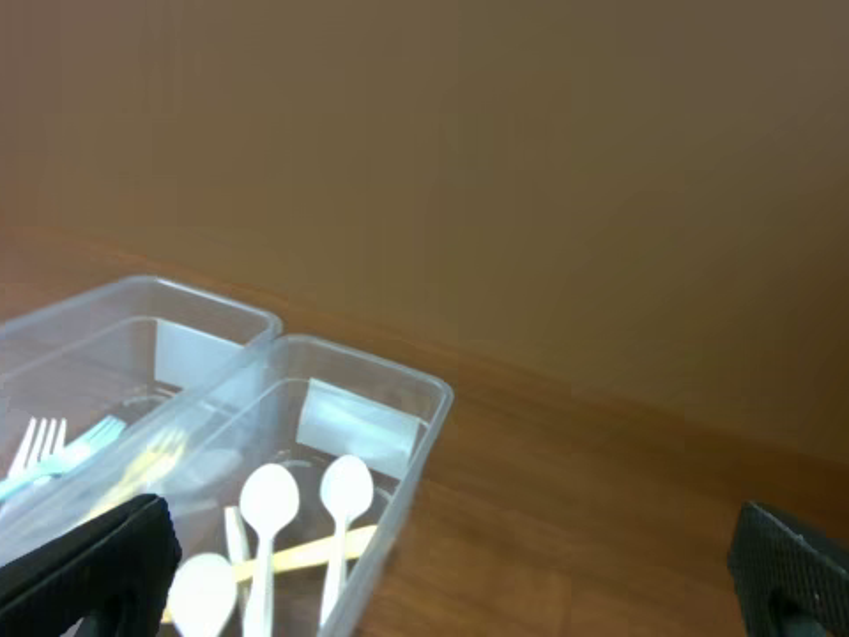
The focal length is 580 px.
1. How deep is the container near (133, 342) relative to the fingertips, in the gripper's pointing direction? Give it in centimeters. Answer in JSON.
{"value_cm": 32.0}
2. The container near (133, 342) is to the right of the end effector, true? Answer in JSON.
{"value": false}
